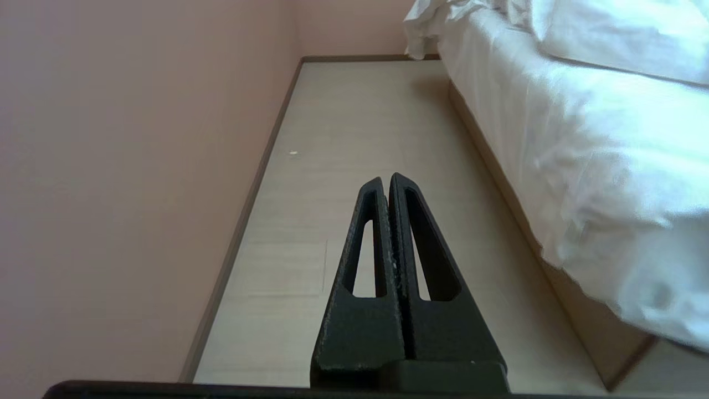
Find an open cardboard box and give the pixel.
I don't see an open cardboard box.
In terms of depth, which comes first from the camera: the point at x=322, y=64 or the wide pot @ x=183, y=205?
This image doesn't seem to have a wide pot in it.
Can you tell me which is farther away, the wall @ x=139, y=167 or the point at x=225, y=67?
The point at x=225, y=67 is the farther one.
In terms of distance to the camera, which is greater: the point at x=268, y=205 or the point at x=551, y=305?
I think the point at x=268, y=205.
